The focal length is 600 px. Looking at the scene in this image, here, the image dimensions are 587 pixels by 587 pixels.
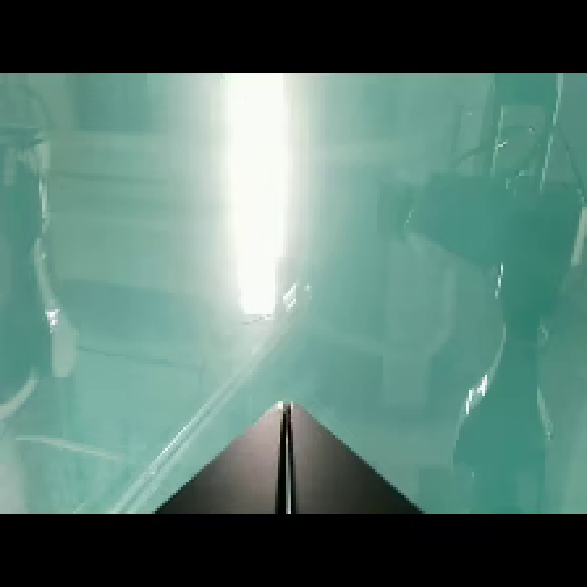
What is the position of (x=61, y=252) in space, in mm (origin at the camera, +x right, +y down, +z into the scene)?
(-99, -38, 308)

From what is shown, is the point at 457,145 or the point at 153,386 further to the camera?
the point at 153,386

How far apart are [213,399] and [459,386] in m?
0.123

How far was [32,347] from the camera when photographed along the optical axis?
0.339 m

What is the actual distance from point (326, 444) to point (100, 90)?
0.676 ft

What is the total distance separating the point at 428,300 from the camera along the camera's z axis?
0.260m

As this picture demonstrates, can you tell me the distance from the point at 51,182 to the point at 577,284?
0.789 ft

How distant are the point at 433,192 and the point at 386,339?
6.8 centimetres

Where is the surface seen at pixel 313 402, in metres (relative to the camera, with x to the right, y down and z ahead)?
(0.029, 0.038, 0.297)

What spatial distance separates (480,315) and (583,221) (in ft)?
0.173

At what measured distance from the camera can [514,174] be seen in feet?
0.759

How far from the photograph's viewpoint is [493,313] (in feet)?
0.835

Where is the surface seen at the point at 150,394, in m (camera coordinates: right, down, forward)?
(-0.057, 0.037, 0.326)

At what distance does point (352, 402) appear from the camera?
290mm

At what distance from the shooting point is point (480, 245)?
0.805 ft

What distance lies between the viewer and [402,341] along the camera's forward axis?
0.889 feet

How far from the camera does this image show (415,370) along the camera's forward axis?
0.901 feet

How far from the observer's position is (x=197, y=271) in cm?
28.8

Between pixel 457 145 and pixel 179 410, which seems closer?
pixel 457 145

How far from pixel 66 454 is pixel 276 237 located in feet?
0.640
